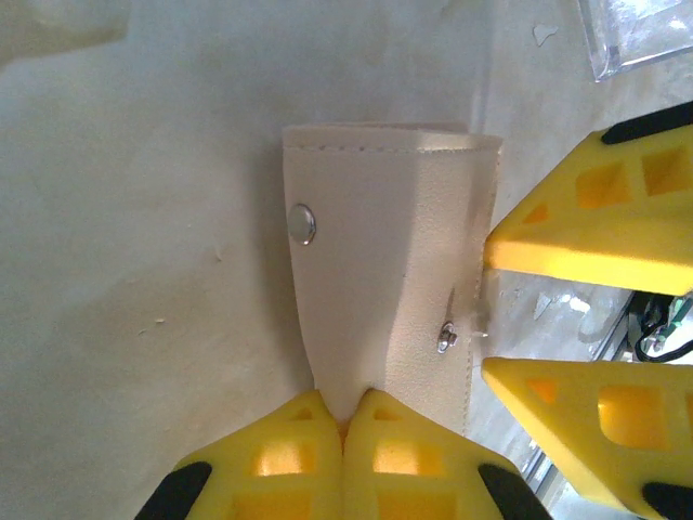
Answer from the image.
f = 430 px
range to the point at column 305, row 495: 0.06m
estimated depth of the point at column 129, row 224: 0.07m
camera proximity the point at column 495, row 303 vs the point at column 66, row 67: the point at column 66, row 67
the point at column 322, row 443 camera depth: 0.07m
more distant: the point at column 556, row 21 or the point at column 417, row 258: the point at column 556, row 21
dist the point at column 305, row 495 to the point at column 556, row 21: 0.17m
